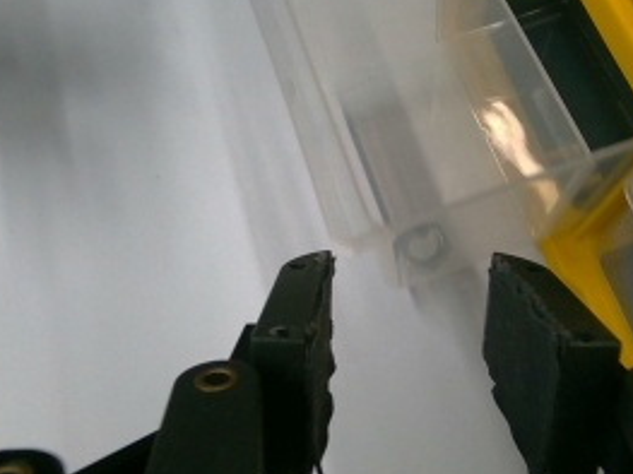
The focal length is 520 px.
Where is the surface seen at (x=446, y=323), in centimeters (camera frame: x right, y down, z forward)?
(6.0, 4.0, 23.5)

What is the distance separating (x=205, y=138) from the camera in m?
0.29

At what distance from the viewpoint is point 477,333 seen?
0.23 metres

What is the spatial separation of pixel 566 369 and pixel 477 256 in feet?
0.54

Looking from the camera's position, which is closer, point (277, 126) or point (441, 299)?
point (441, 299)

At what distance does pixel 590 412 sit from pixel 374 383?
166mm

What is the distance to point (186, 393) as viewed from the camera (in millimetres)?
69

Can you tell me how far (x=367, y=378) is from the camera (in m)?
0.23

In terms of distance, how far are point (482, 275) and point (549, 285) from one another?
0.526ft

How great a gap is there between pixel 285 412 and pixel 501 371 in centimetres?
4.1

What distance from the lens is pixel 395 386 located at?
22.9 cm

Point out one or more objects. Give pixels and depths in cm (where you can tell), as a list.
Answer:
- drawer (367,147): 27.3 cm
- nut (424,246)

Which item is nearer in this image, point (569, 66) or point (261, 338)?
point (261, 338)

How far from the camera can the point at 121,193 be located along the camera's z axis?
0.941 feet

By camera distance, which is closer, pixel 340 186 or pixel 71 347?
pixel 340 186

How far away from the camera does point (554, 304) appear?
3.10 inches

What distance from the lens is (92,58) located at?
32.2 cm

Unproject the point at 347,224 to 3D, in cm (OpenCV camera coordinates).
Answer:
(0.9, -0.3, 15.1)
